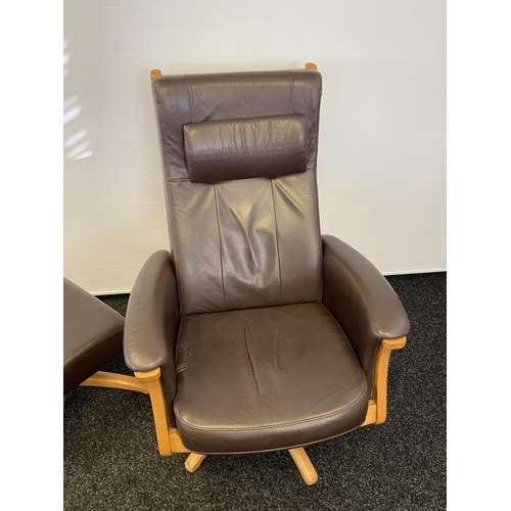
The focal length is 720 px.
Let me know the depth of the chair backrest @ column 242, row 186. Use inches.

Roughly 89.1in from the viewpoint.

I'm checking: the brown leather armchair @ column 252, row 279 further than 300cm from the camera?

No

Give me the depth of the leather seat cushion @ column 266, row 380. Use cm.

Somewhere near 196.3cm.

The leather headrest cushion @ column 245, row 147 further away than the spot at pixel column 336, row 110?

No

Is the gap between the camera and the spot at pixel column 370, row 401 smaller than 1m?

No

